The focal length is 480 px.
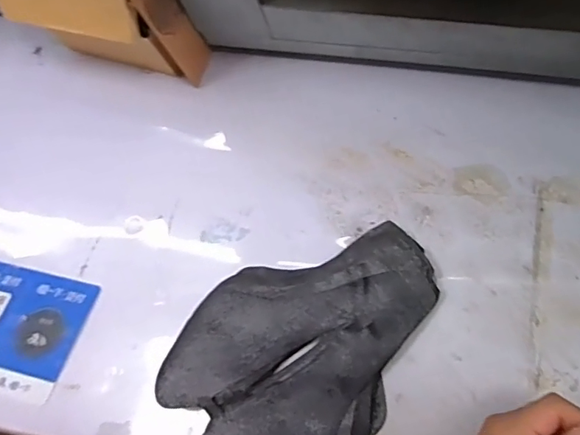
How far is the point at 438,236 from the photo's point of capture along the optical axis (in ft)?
1.58

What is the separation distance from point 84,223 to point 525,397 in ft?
1.62

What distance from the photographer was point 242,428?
445mm

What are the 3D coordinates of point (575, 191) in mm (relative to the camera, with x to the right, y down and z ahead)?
(300, -27, 460)

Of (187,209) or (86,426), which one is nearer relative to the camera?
(86,426)

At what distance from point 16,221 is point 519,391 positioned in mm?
565

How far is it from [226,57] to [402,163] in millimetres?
273

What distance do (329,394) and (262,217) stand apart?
7.97 inches

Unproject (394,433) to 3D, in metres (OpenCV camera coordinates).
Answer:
(0.096, 0.193, 0.424)

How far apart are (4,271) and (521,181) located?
1.844ft

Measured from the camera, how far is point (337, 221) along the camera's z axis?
1.694 ft

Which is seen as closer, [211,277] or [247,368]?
[247,368]

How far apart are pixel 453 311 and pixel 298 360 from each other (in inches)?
6.16

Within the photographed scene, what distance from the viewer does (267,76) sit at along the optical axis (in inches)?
24.30

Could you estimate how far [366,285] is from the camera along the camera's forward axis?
0.46 meters

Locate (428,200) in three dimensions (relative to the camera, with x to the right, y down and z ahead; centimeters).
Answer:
(15.0, -1.9, 49.9)

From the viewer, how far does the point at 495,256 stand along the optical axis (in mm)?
456

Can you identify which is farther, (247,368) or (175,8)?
(175,8)

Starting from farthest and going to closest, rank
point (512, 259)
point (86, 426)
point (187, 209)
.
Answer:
point (187, 209) → point (86, 426) → point (512, 259)

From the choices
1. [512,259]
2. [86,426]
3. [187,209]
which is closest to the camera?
[512,259]

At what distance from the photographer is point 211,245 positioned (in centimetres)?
54.1

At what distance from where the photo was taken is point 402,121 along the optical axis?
551mm

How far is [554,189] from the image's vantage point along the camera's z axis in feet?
1.53
